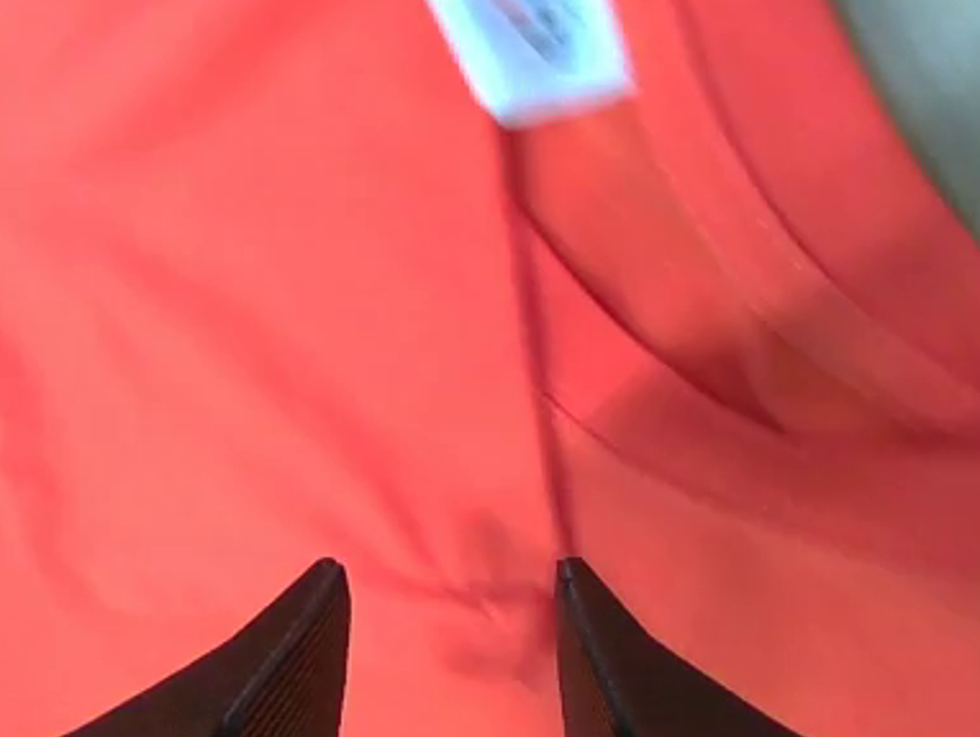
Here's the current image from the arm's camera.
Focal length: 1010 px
How far do I need to slide sideways to line up with the orange t-shirt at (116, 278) in mm?

That's 77mm to the left.

remaining TCP advance to the white neck label in mm?

67mm in the pointing direction.

From the tips of the fingers, how far forward along the approach axis is the orange t-shirt in mm?

96mm ahead.

